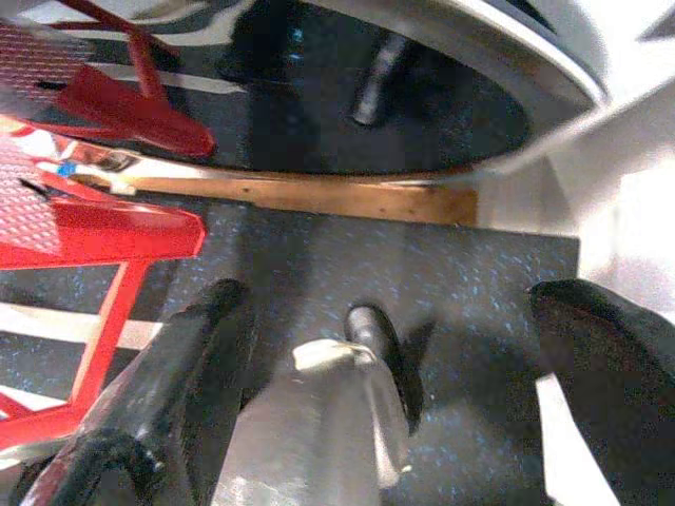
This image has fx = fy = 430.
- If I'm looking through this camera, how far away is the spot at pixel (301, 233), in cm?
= 64.4
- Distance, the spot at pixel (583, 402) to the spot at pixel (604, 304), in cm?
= 2.0
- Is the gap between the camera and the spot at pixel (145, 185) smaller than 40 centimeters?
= No
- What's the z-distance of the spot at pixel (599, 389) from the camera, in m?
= 0.078
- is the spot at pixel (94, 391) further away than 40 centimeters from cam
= Yes
